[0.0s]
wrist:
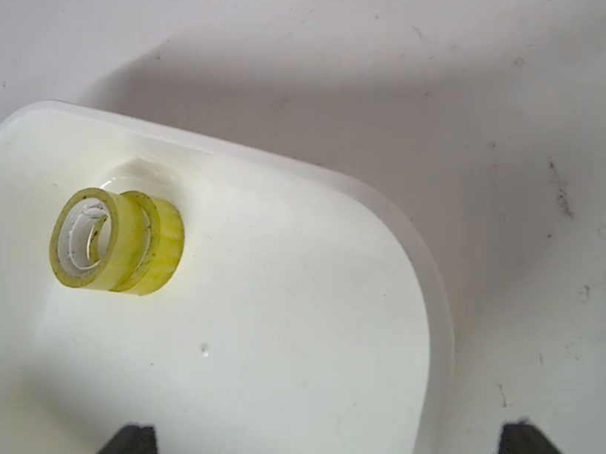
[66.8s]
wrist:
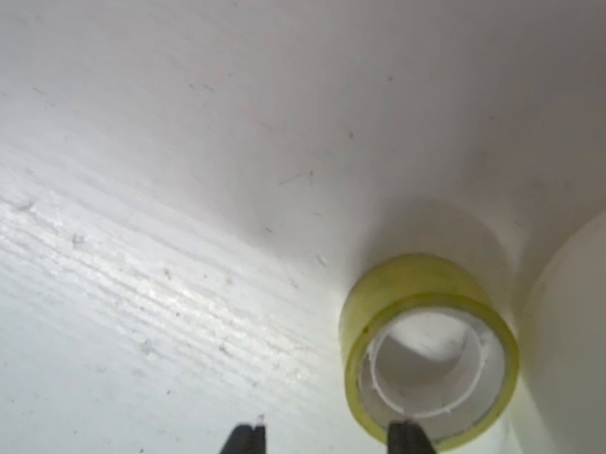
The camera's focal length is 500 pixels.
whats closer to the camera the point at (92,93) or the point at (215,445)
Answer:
The point at (92,93).
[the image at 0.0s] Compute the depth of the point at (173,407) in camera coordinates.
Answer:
251 millimetres.
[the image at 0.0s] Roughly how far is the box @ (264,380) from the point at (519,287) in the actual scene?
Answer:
114 millimetres.
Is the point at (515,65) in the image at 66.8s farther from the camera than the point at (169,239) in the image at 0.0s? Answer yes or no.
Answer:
No.
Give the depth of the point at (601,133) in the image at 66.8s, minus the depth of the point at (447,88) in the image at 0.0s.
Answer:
-97 millimetres.
